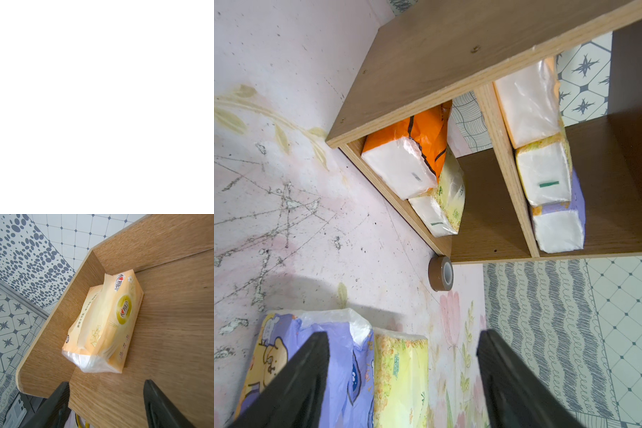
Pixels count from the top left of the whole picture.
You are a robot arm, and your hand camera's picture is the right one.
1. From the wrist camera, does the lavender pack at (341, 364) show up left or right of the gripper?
Left.
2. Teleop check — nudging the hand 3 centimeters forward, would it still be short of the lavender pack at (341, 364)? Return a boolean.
True
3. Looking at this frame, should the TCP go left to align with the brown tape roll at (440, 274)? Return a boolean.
False
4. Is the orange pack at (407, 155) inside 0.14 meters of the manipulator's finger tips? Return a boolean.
False
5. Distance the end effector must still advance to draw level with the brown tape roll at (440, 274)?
0.259 meters.
